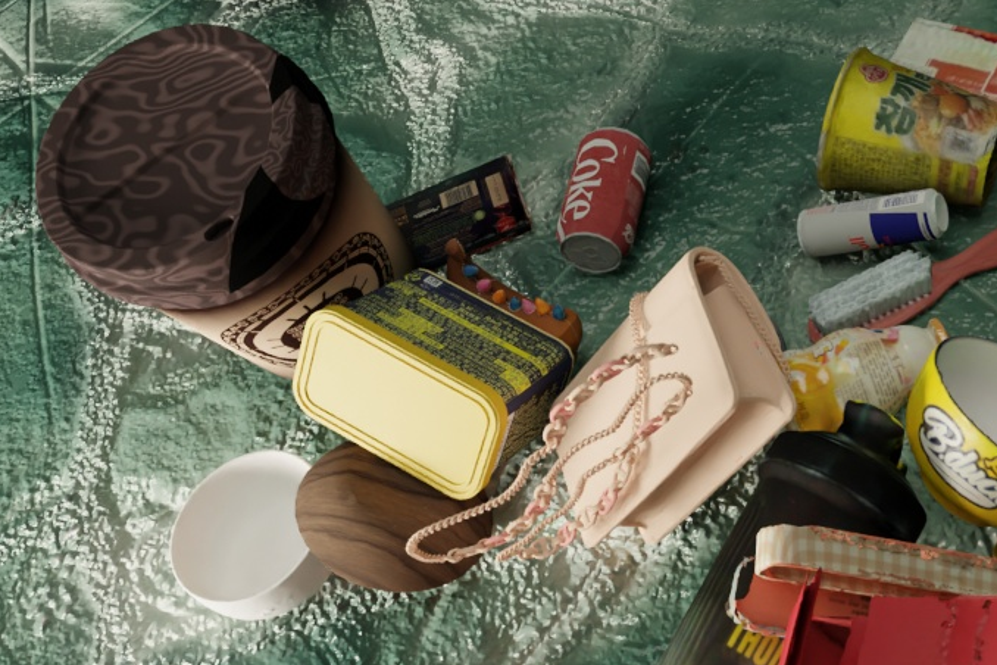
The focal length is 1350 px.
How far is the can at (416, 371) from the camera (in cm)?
82.9
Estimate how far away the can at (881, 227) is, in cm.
87.4
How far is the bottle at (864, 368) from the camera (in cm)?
80.3
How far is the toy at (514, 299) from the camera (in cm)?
87.6
